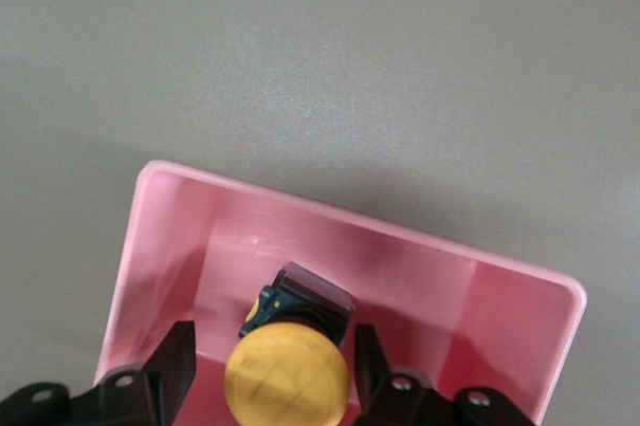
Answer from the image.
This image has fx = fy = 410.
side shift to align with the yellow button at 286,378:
Right: 0.2 inches
